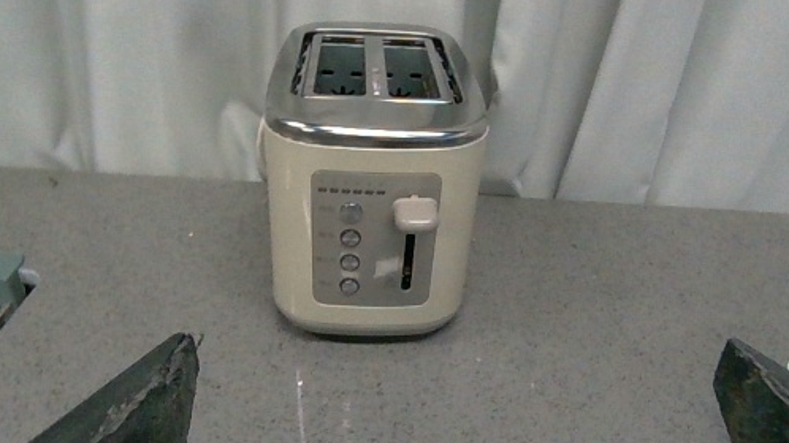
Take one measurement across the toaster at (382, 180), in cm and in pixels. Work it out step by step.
Real size: about 14.2 cm
Endpoints: (266, 173), (478, 186)
Apparent size = sqrt((478 - 266)^2 + (186 - 173)^2) = 212 px
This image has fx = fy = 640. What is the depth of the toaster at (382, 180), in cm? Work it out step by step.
Distance from the camera = focal length * real size / apparent size = 640 * 14.2 / 212 = 42.9 cm
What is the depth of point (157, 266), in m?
0.56
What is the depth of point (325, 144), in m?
0.39
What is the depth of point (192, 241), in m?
0.60
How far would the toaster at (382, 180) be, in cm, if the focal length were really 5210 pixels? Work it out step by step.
Distance from the camera = focal length * real size / apparent size = 5210 * 14.2 / 212 = 349.0 cm
